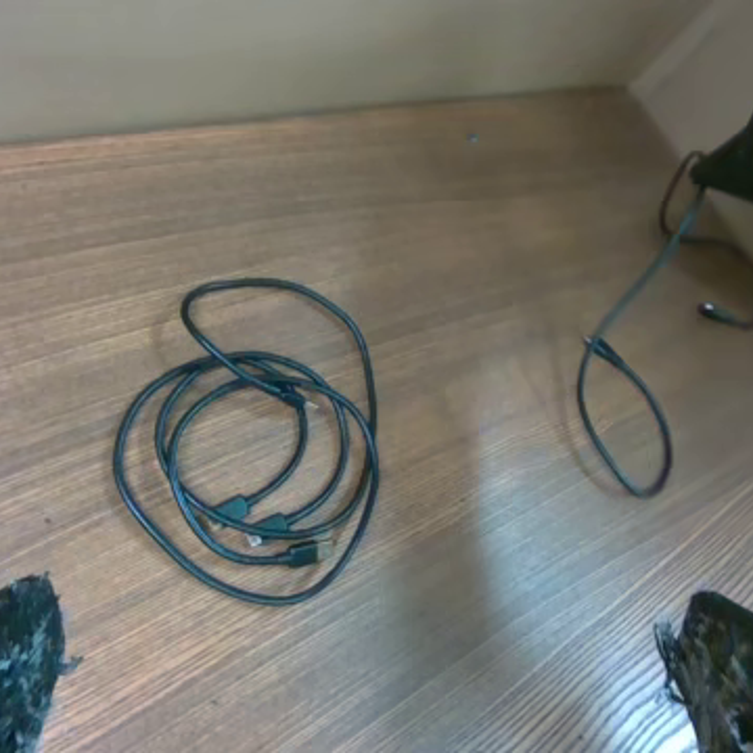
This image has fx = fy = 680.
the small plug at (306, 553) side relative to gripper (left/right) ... Left
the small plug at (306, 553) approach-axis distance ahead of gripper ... 27.4 cm
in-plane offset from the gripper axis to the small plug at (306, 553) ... 4.7 cm to the left; 22.3 cm down
